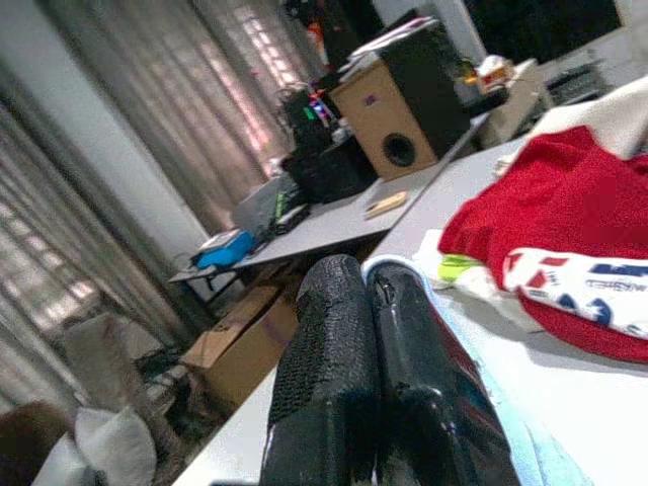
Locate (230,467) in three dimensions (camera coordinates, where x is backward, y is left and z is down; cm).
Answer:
(-57.7, 13.5, 30.6)

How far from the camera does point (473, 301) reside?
562mm

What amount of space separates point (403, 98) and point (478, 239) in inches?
27.98

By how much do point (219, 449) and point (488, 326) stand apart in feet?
1.434

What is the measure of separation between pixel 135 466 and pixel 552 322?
118.5 centimetres

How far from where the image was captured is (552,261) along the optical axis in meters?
0.416

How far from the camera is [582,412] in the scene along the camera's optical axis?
351mm

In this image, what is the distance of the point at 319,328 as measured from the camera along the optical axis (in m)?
0.068

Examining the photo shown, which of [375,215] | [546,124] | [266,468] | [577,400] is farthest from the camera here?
[375,215]

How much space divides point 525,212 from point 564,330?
15.3 cm

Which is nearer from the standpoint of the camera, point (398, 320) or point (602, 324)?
point (398, 320)

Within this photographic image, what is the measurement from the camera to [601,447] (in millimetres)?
320

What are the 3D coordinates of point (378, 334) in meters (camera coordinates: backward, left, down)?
(-0.070, -0.008, 0.015)

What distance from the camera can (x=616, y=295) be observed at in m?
0.374

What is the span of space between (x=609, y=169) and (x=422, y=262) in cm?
33.5

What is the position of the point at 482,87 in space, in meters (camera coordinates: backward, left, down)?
(-1.489, -0.558, -0.575)

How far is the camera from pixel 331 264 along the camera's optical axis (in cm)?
9.0

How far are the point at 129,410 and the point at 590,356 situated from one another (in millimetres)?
1241

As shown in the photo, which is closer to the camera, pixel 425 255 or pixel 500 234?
pixel 500 234

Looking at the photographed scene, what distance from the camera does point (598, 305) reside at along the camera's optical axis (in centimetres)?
37.8

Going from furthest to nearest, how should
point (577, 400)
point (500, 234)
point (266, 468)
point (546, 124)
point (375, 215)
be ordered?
1. point (375, 215)
2. point (546, 124)
3. point (500, 234)
4. point (577, 400)
5. point (266, 468)

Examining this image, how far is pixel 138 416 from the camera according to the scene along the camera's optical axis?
3.951 ft

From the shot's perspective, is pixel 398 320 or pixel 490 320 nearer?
pixel 398 320
